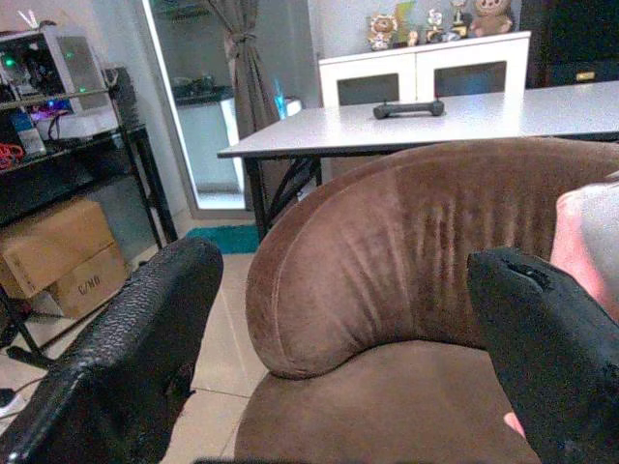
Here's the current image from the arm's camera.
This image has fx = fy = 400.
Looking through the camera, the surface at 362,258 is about 29.1 in away.
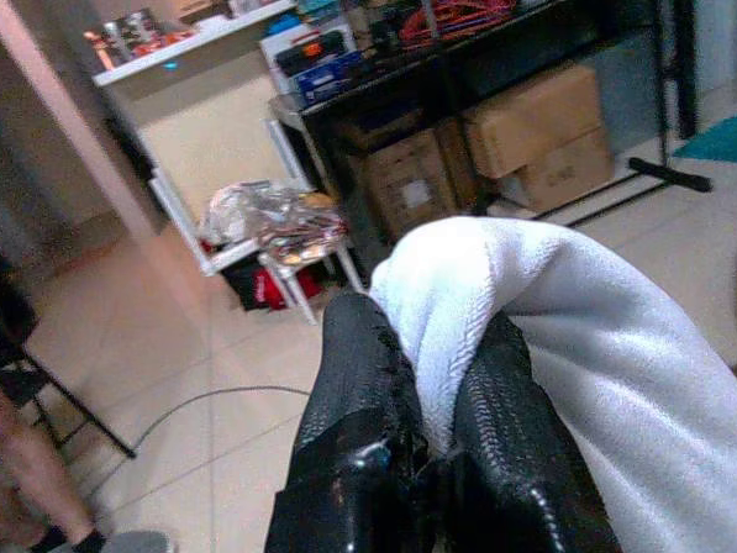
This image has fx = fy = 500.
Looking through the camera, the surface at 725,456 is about 3.4 in away.
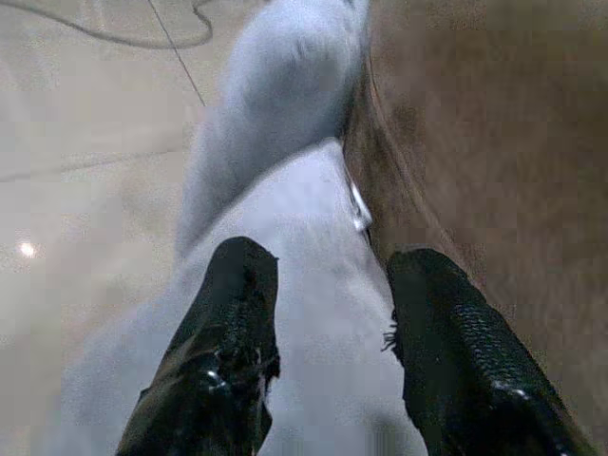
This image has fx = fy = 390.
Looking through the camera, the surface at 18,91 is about 32.9 in away.
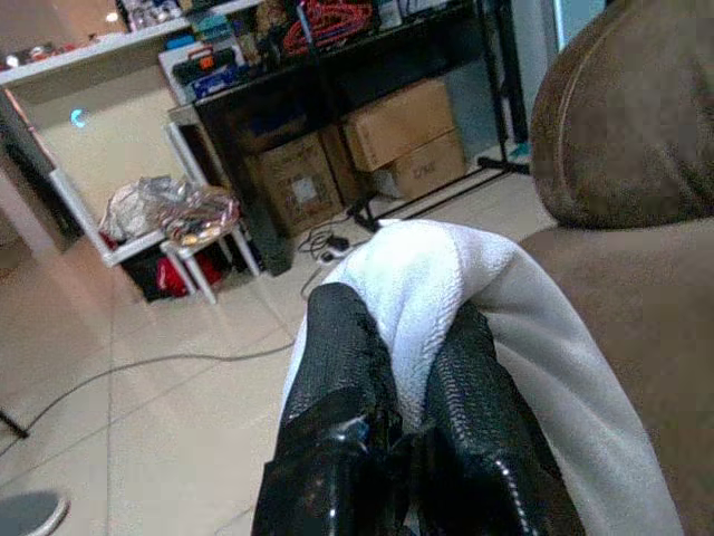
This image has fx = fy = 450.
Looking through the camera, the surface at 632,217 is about 23.3 in away.
